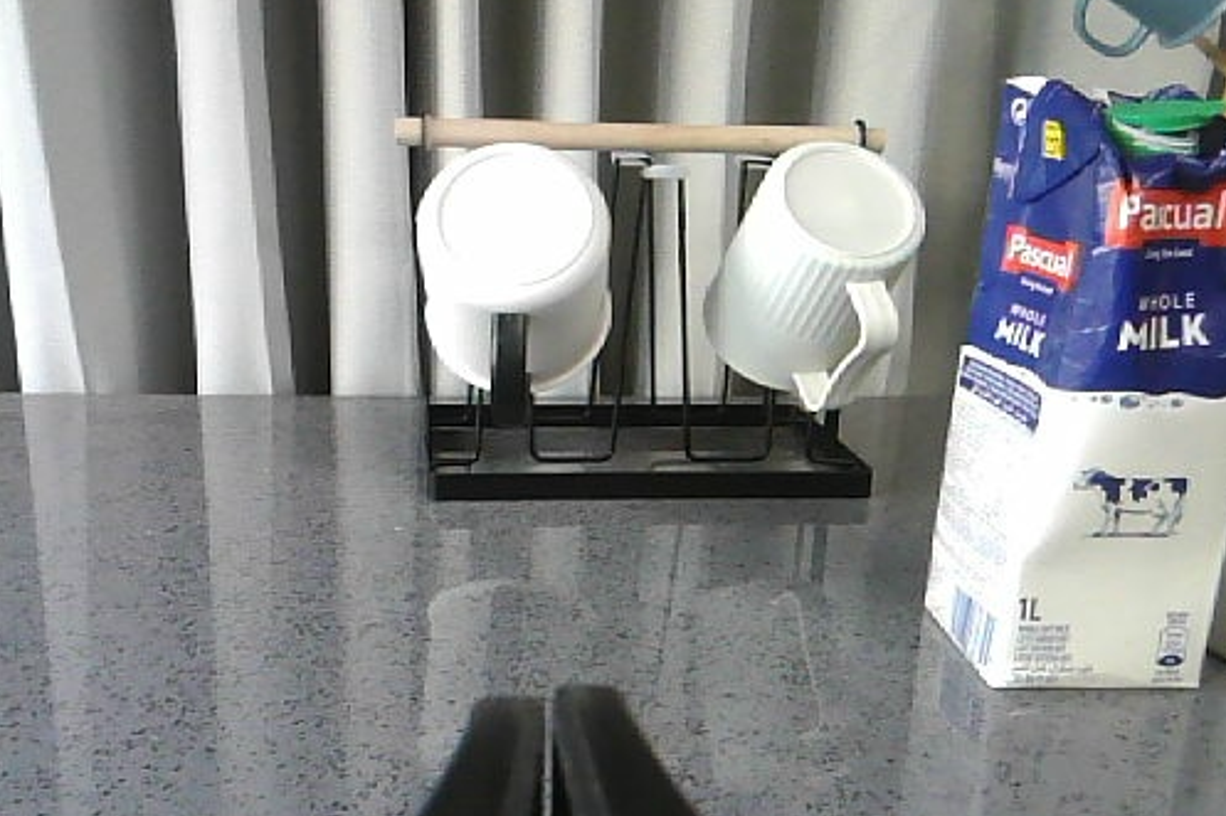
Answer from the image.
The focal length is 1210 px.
Prompt: open gripper how much for the cup at (800, 306)? Round it.
Response: Around 8 centimetres

Prompt: How long is the cup at (800, 306) in actual size? Round it.
Response: Around 12 centimetres

Prompt: I'd like the distance from the camera to the cup at (800, 306). Round it.
Response: Around 55 centimetres

